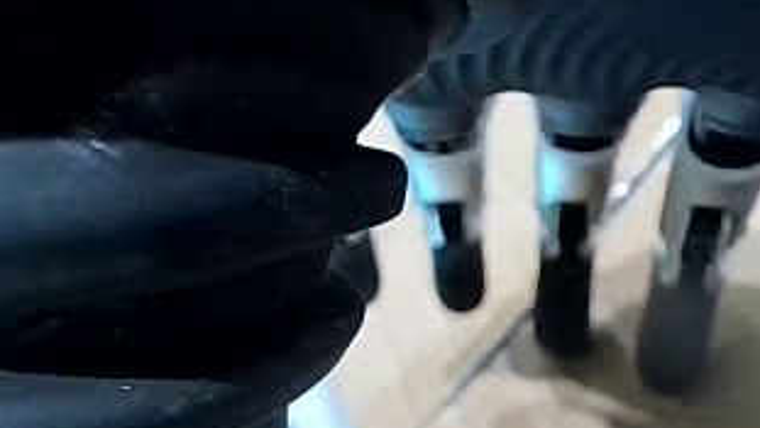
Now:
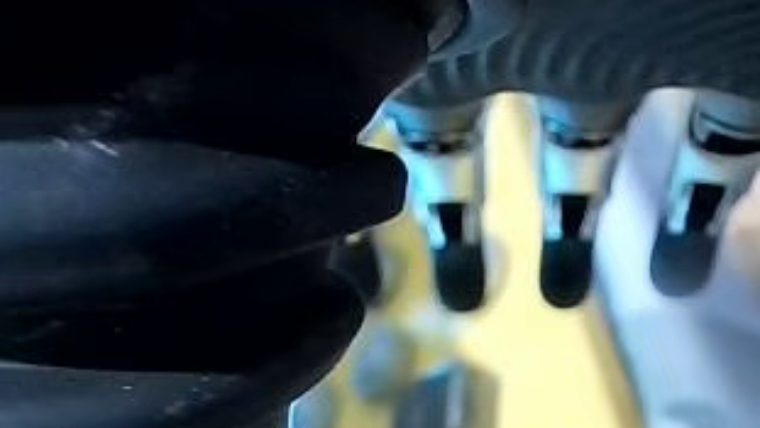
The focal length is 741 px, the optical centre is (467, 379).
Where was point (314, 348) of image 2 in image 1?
on the gripper
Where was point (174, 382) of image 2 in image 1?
on the gripper
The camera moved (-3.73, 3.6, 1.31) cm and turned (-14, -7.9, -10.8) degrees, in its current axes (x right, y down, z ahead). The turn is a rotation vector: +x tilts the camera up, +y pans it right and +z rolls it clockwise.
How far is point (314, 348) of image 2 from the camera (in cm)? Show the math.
In image 1: it moves with the camera, so can't triangulate
Depth ≈ 6.0 cm
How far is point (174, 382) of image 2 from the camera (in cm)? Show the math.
In image 1: it moves with the camera, so can't triangulate
Depth ≈ 5.3 cm
